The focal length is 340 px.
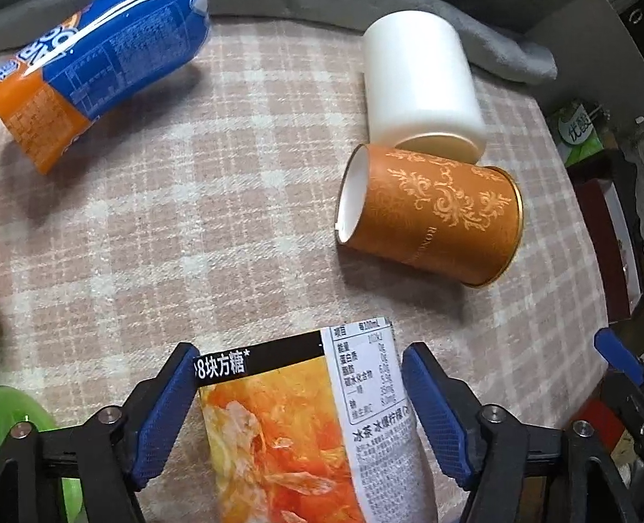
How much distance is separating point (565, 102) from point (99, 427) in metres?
0.773

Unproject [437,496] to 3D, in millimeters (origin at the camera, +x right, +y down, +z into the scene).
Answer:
(80, 155, 173)

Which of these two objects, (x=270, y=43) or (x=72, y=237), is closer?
(x=72, y=237)

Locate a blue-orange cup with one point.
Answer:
[96, 60]

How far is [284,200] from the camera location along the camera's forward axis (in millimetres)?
179

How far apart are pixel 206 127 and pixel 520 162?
0.928 ft

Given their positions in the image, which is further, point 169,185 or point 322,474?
point 169,185

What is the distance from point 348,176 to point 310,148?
0.099 feet

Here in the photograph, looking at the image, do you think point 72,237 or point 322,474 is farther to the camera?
point 72,237

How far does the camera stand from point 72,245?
0.132m

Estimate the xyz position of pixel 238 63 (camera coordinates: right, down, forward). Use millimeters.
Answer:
(-53, -130, 187)

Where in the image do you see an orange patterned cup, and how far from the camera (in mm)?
[434, 218], 145 mm

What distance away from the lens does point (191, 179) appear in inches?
6.39

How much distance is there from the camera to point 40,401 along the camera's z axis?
108 mm

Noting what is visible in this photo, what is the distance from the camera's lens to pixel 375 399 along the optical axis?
10.6cm

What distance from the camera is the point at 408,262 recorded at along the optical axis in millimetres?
166

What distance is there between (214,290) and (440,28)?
0.674ft

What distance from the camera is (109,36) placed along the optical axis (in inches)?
3.98

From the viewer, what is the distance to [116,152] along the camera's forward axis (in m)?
0.149

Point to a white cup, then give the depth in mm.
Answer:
(417, 82), 156 mm

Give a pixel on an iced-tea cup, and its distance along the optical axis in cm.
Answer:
(308, 441), 9.4 cm
